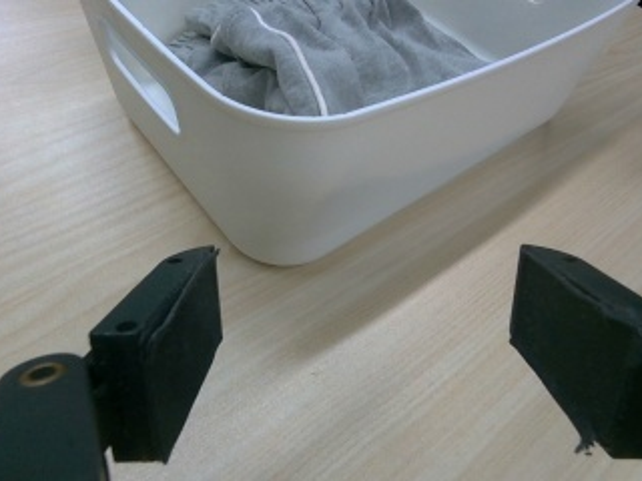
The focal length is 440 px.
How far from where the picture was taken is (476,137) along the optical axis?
0.22 metres

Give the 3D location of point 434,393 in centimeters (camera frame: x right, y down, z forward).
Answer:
(4.7, 6.4, 18.0)

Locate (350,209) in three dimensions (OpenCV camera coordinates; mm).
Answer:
(13, -13, 185)

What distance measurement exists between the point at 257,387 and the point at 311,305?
0.04 m

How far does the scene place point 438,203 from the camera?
24.9 cm

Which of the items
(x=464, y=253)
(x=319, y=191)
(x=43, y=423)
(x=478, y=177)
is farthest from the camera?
(x=478, y=177)

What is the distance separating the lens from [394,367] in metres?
0.18

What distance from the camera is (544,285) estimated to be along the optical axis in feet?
0.28

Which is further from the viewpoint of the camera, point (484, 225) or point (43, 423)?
point (484, 225)

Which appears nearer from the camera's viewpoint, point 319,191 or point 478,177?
point 319,191

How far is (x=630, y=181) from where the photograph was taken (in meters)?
0.28

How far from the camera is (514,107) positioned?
220mm

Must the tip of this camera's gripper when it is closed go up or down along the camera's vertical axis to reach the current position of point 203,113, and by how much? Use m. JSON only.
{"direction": "up", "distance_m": 0.049}

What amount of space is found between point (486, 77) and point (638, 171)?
19.8 centimetres

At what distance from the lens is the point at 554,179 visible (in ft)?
0.90

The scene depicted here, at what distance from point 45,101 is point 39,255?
12.0 cm

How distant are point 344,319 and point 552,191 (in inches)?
6.49

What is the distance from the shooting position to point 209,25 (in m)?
0.25

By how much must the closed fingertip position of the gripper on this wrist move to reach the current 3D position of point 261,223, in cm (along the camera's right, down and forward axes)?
(-3.7, -1.3, 6.5)

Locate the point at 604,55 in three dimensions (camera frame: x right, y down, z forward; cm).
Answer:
(25.9, -17.0, 38.7)

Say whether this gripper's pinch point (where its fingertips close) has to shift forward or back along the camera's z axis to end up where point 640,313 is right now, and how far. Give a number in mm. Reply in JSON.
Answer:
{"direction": "back", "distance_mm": 45}

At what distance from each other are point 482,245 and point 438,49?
17.1 cm

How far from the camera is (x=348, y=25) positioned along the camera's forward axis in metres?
0.28

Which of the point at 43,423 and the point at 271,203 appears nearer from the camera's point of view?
the point at 43,423

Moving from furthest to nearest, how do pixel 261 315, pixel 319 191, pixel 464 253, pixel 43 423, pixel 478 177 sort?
1. pixel 478 177
2. pixel 464 253
3. pixel 261 315
4. pixel 319 191
5. pixel 43 423

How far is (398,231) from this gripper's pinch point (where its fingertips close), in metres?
0.12

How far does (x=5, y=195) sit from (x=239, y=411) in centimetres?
16.4
